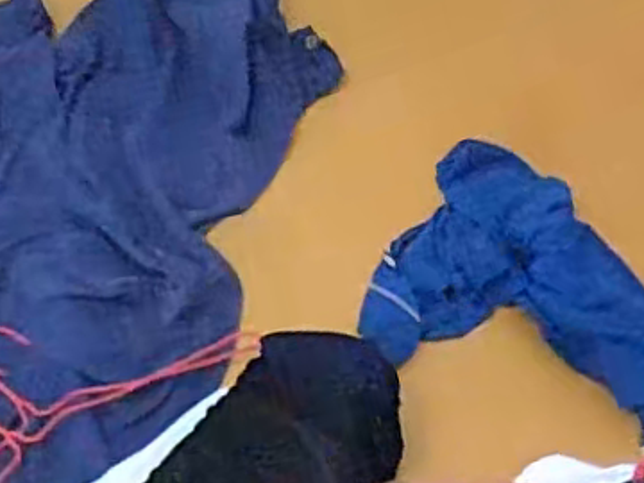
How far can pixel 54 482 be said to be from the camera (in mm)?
859

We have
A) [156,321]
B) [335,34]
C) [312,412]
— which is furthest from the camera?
[335,34]

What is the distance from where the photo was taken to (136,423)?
0.90 m

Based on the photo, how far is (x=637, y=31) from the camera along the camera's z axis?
1.26m

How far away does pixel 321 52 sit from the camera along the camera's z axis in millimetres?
1136

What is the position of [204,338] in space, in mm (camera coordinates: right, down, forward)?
(-110, 91, 947)

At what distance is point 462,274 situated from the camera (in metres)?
0.94

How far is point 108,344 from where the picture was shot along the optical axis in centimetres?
92.4

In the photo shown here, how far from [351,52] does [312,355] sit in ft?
1.91

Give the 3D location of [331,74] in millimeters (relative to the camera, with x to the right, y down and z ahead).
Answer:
(11, -188, 1141)

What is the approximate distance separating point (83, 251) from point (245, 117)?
223 millimetres

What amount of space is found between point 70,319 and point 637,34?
772 millimetres

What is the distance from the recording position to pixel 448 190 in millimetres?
998

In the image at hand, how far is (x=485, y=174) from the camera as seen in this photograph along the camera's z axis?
1002 mm

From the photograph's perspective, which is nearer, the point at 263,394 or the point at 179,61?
the point at 263,394

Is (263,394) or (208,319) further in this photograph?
(208,319)

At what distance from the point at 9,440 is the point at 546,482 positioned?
555 millimetres

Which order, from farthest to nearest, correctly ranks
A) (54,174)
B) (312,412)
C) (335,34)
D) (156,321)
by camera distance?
(335,34) → (54,174) → (156,321) → (312,412)

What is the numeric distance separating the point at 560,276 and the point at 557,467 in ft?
1.62

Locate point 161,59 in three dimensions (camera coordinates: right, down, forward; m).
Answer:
(-0.175, -0.198, 1.099)

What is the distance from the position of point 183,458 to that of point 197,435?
2.4cm

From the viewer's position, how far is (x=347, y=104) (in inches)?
51.38
